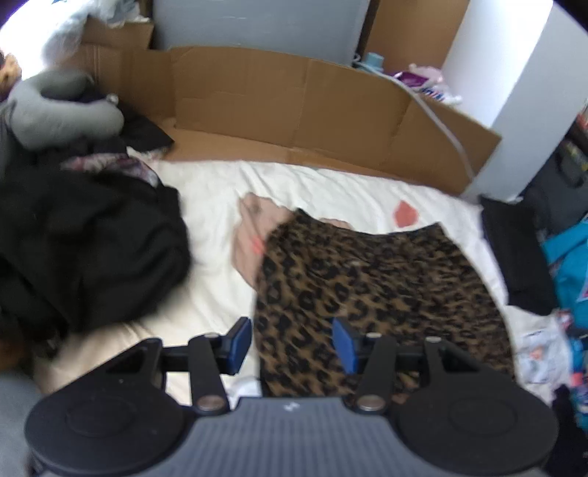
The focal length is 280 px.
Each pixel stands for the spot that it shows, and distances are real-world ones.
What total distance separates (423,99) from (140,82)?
0.59 metres

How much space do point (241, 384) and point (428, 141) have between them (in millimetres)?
556

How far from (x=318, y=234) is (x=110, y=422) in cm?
38.2

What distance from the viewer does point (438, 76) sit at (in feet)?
1.61

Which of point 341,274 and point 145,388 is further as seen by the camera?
point 341,274

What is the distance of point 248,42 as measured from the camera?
40.4 centimetres

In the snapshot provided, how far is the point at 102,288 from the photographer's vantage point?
0.28m

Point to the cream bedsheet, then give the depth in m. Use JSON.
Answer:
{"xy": [323, 184], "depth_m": 0.497}

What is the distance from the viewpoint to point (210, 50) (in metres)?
0.40

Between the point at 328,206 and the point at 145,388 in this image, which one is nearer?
the point at 145,388

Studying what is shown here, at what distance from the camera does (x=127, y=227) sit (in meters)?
0.31

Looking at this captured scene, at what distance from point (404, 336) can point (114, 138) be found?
55.1 cm

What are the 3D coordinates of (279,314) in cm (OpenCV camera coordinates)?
(-1.4, 6.1, 30.5)

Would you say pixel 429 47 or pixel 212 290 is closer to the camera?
pixel 212 290

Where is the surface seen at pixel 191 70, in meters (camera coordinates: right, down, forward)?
(-0.209, -0.396, 0.441)

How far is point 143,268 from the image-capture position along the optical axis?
0.29 meters

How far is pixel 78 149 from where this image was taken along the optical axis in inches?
12.26

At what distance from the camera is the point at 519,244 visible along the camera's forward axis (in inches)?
18.39
